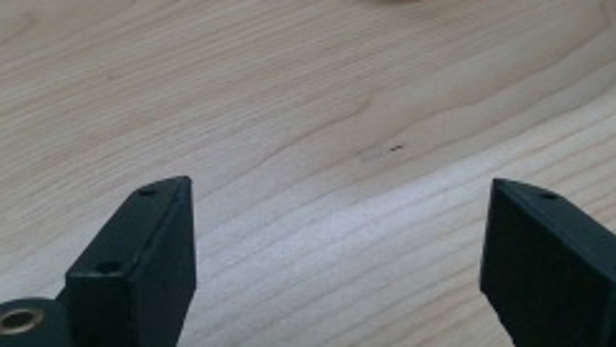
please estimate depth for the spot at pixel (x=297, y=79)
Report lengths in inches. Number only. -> 8.1
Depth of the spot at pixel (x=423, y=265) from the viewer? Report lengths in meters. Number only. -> 0.171
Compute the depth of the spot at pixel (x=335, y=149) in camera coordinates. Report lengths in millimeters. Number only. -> 190
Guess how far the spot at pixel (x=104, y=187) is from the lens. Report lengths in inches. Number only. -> 6.7
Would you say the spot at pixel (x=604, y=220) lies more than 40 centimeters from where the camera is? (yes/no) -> no
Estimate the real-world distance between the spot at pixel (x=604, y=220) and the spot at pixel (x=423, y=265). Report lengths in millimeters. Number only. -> 69
